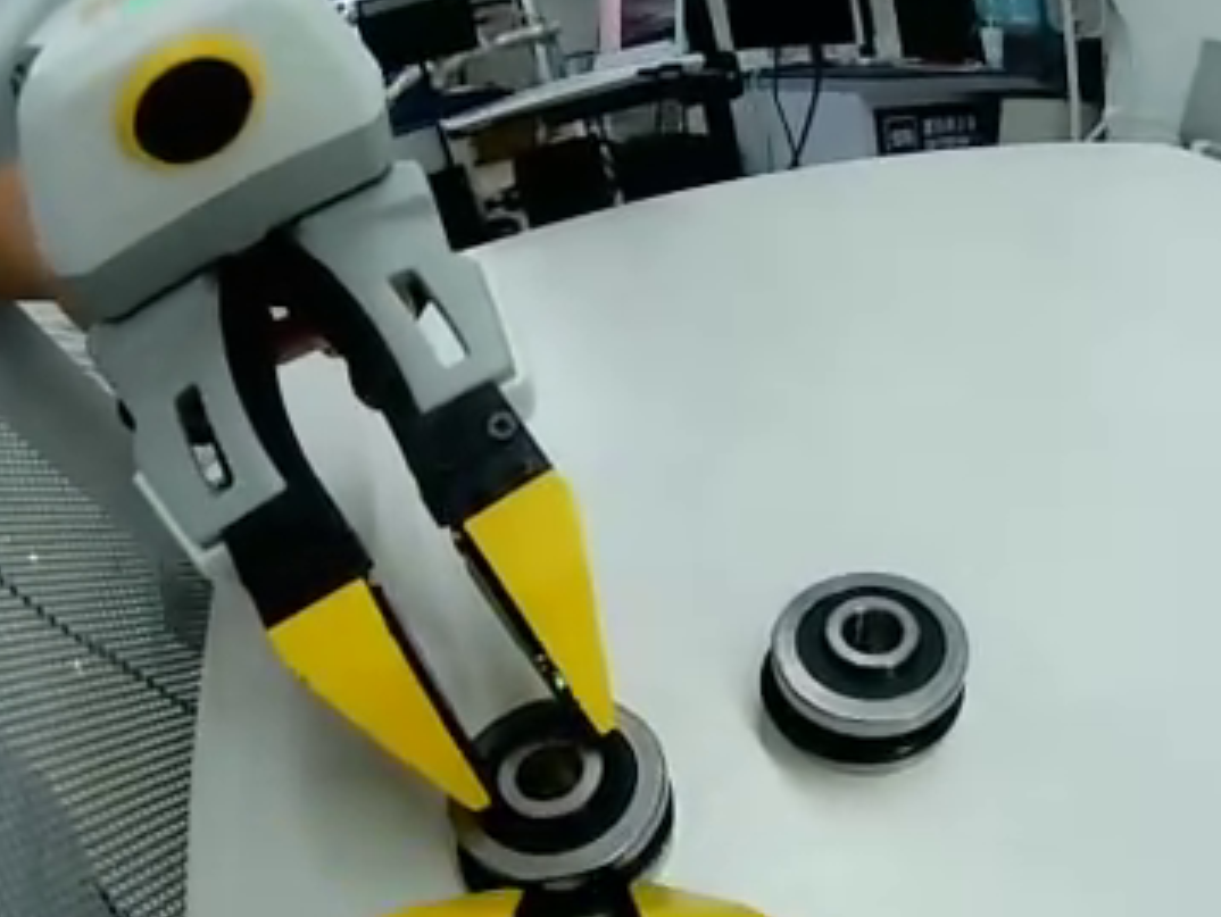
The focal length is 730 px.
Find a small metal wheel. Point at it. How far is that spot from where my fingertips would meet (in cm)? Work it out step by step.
Where the fingertips would meet: pixel (567, 882), depth ≈ 12.5 cm
Small metal wheel: pixel (574, 823), depth ≈ 11.9 cm
Forward = object depth − fingertip depth = 11.9 − 12.5 = -0.6 cm
Right of the fingertips ≈ 0.1 cm
Down from the fingertips ≈ -1.5 cm
Distance = √(forward² + right² + down²) = √((-0.6)² + 0.1² + (-1.5)²) = 1.6 cm
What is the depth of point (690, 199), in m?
0.537
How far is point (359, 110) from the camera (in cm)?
10.8
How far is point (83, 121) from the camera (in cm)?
8.2
